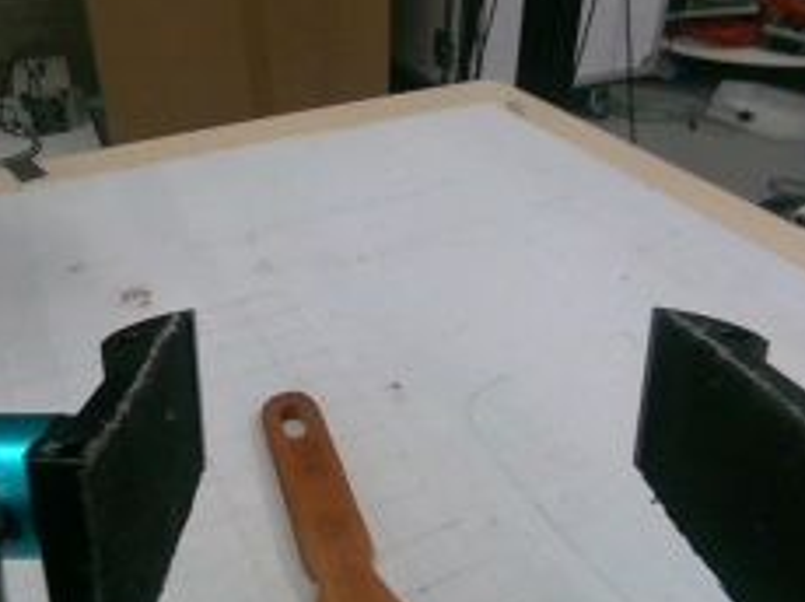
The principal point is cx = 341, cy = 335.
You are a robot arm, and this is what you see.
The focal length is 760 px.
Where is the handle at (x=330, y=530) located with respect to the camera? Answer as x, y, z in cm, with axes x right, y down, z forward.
(-0.4, 6.8, 26.6)
